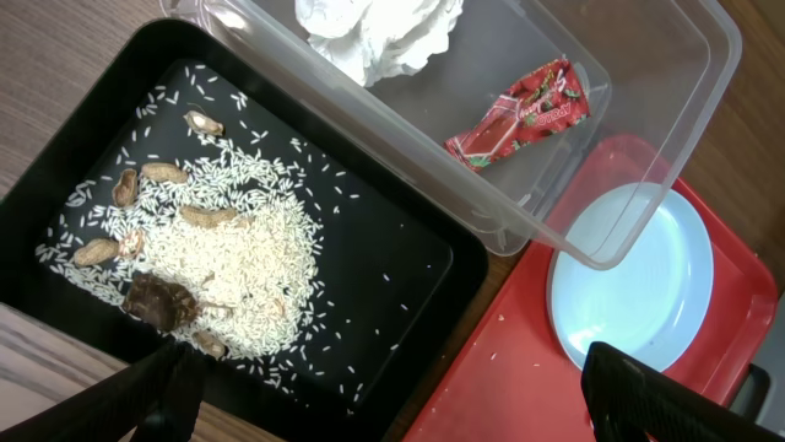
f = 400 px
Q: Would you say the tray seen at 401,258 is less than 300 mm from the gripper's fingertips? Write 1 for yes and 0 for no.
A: 1
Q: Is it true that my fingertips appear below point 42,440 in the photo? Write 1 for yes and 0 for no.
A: 0.
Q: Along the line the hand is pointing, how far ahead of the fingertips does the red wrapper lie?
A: 257 mm.
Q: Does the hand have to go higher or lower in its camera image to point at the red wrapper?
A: Up.
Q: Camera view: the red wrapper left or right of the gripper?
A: Right.
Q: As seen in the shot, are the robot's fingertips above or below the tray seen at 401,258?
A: Below.
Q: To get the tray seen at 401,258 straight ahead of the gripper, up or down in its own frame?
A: Down.
